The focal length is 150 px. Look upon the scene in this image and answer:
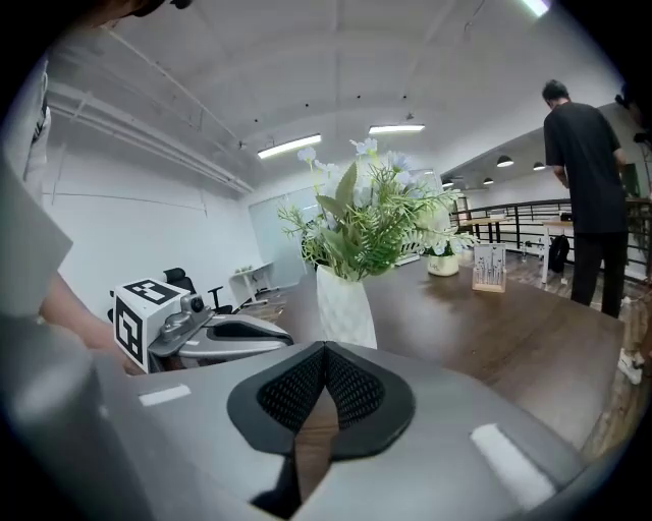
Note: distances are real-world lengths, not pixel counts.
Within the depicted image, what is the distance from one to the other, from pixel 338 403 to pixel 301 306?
0.517m

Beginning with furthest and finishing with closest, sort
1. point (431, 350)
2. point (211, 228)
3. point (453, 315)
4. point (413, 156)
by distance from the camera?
point (413, 156) → point (211, 228) → point (453, 315) → point (431, 350)

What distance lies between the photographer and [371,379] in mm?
61

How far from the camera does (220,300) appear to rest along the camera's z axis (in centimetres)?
240.9

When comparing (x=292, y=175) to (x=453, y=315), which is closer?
(x=453, y=315)

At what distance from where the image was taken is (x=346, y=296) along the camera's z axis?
0.162m

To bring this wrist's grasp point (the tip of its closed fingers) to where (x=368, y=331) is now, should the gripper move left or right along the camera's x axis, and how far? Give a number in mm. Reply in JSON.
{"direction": "right", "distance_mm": 58}

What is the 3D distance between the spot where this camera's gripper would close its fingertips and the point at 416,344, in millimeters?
258

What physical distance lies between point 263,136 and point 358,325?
157.85 inches

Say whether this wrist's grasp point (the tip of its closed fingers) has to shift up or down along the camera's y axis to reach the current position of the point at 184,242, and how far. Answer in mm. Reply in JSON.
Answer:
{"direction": "up", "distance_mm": 392}

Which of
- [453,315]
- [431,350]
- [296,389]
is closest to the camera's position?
[296,389]

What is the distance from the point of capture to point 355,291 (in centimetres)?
16.6

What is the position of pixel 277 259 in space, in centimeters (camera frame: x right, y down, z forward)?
(-123.3, -10.1, 387.1)

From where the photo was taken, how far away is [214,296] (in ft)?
6.027

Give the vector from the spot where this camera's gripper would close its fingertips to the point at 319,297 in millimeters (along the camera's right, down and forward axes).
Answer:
(0, -14, 69)

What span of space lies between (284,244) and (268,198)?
128.9 centimetres

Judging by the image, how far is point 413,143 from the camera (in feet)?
10.788

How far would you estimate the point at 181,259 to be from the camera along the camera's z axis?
5.971ft

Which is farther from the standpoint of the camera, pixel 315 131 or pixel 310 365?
pixel 315 131

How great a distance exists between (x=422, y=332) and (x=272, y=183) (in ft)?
14.201

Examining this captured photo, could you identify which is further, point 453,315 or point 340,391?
point 453,315

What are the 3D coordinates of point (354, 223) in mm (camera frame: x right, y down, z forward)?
(29, -41, 150)

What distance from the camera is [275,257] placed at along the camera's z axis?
12.695 feet

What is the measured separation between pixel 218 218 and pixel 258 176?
1.639 metres

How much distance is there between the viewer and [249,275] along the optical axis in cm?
317.7

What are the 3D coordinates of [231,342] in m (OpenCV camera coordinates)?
(-0.087, 0.073, 0.121)

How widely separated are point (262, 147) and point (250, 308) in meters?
3.679
